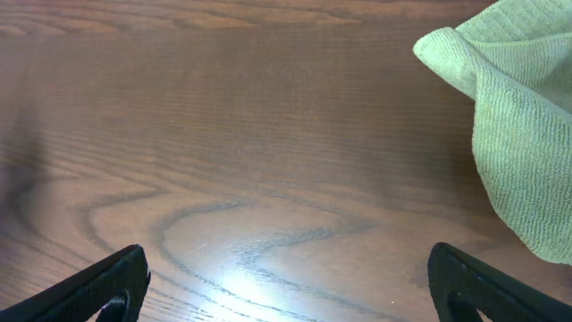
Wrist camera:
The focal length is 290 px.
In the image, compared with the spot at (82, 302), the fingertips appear higher.
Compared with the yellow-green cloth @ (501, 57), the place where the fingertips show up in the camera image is lower.
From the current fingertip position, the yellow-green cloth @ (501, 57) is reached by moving 16.4 cm to the right, 5.1 cm up and 15.9 cm forward.
